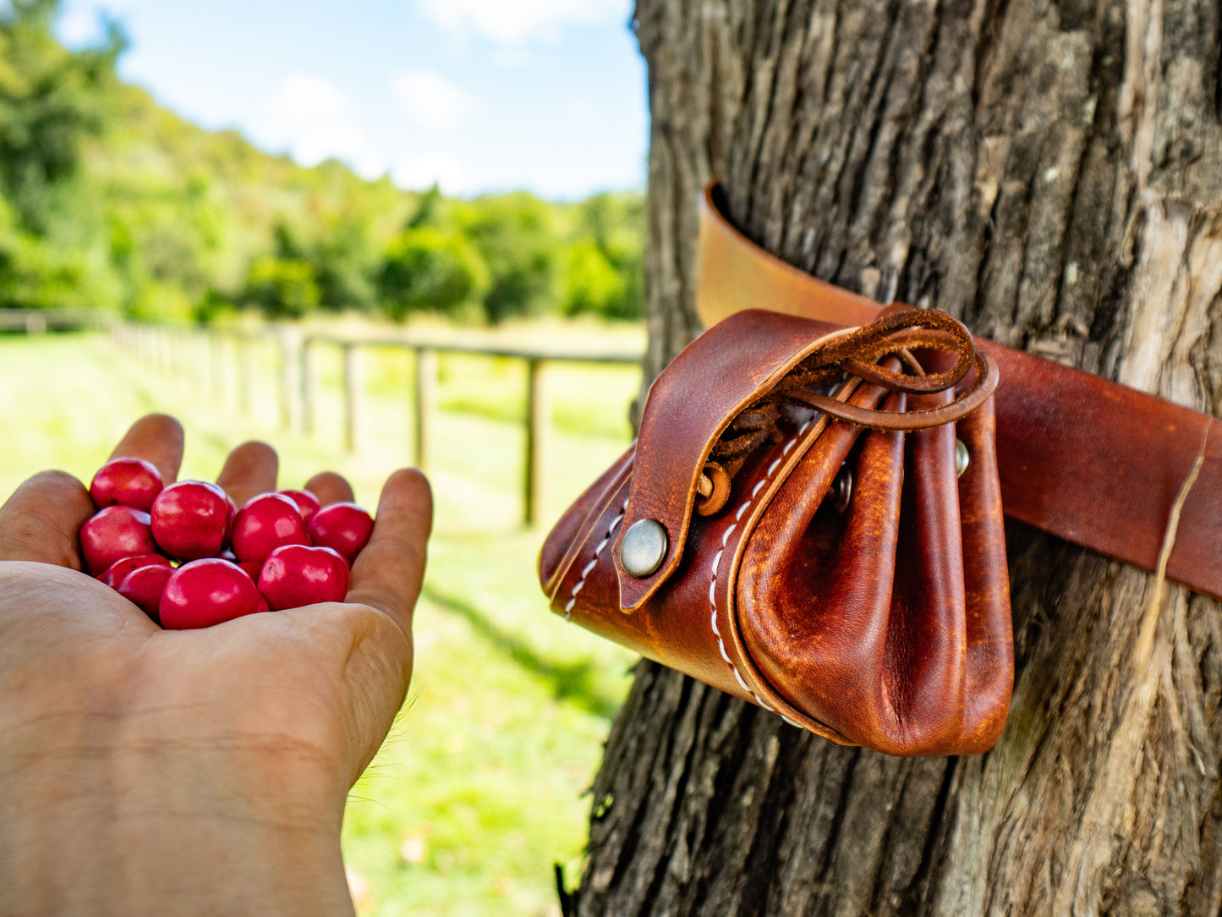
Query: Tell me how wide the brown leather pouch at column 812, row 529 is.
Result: ~9.7 centimetres.
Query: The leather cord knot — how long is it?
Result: ~6.9 centimetres.
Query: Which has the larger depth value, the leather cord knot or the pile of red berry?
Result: The pile of red berry.
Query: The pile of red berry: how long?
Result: ~8.2 centimetres.
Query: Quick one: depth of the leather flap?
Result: ~22.6 centimetres.
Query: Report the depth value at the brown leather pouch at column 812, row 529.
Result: ~23.8 centimetres.
